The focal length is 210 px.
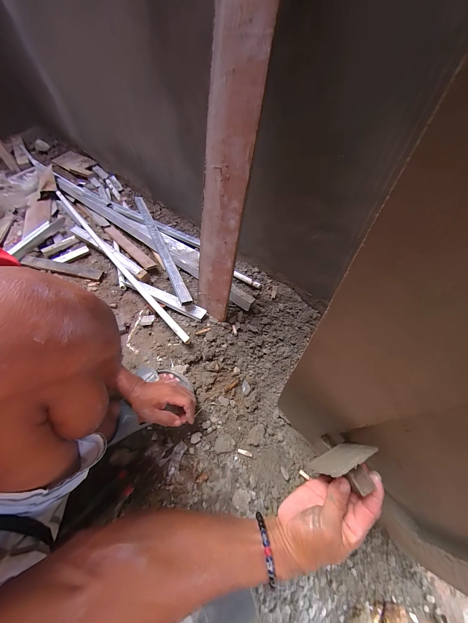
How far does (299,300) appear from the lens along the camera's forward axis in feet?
1.964

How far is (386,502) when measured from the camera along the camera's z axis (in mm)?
341

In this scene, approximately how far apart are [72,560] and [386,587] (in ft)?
1.650

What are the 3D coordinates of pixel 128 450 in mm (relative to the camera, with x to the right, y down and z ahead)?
(-211, 278, 428)

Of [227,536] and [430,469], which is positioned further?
[227,536]

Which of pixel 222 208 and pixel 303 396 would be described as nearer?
pixel 303 396

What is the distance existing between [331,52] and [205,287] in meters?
0.415

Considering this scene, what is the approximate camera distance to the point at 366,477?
242 millimetres

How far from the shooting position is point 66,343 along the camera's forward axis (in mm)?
144

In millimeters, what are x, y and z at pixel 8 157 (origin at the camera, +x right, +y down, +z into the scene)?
(-1118, -766, 1062)

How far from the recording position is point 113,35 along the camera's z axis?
538 mm

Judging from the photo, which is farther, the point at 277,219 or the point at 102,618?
the point at 277,219

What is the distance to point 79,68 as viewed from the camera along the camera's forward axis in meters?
0.764

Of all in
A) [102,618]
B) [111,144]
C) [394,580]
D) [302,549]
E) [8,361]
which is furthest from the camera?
[111,144]

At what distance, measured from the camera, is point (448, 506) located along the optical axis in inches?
9.04

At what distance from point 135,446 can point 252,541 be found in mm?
288

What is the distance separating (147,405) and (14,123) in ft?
6.378

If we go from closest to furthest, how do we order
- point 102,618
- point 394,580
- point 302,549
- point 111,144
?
point 102,618 < point 302,549 < point 394,580 < point 111,144

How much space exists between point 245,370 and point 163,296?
0.302 meters

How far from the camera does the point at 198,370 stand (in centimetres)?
50.2

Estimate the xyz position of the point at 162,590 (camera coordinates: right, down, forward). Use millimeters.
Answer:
(-72, 279, 214)

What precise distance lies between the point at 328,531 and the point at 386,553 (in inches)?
11.83

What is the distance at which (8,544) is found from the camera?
260mm
